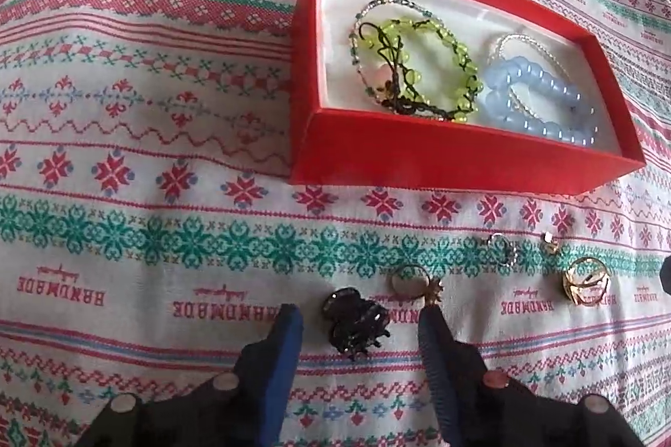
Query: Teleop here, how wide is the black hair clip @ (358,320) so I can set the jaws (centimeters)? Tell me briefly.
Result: The true width of the black hair clip @ (358,320) is 2.7cm.
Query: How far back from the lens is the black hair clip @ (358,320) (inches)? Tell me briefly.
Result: The depth of the black hair clip @ (358,320) is 4.8in.
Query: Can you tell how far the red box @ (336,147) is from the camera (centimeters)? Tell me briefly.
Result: From where the picture was taken, the red box @ (336,147) is about 11.3cm away.
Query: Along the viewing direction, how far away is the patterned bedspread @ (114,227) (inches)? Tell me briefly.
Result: The z-distance from the camera to the patterned bedspread @ (114,227) is 4.3in.
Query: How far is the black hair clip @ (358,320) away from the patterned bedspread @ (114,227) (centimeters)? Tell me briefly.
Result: Measured point to point, the black hair clip @ (358,320) and the patterned bedspread @ (114,227) are 9.9cm apart.
